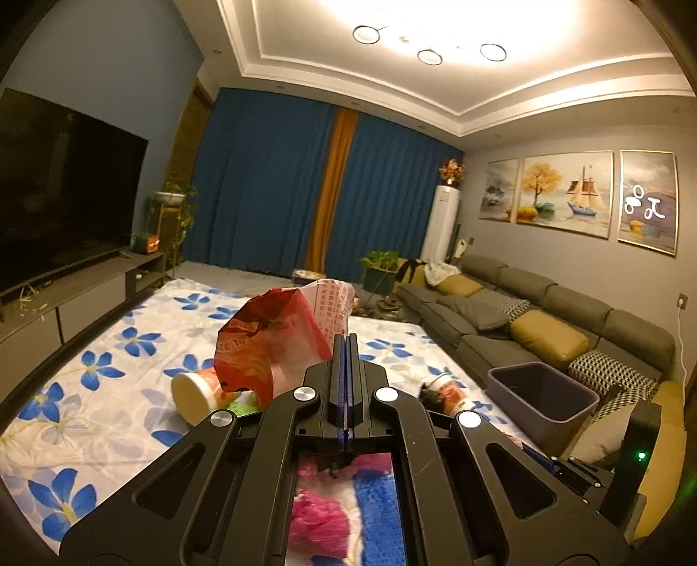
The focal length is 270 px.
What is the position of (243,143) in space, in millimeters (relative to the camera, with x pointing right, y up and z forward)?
(-1320, 1723, 2938)

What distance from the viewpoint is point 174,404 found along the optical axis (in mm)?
274

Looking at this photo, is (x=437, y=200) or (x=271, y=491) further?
(x=437, y=200)

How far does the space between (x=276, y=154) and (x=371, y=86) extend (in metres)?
1.484

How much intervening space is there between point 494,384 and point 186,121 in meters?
3.374

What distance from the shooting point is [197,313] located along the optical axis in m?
0.550

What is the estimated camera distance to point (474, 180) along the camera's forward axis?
3230 millimetres

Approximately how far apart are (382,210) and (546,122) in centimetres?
243.4

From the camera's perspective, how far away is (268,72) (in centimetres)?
238.8

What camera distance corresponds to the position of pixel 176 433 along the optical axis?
9.10 inches

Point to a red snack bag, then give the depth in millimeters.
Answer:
[279, 344], 144 millimeters

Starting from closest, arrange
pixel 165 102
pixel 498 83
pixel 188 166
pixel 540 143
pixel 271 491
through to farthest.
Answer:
pixel 271 491, pixel 165 102, pixel 498 83, pixel 540 143, pixel 188 166

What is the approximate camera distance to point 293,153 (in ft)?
10.206

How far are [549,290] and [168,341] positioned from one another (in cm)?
243.7

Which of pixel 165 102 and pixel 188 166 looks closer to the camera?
pixel 165 102

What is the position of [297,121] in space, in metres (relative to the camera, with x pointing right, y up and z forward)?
(-0.626, 2.035, 3.008)

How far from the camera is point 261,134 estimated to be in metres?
2.956

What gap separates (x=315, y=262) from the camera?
11.456ft
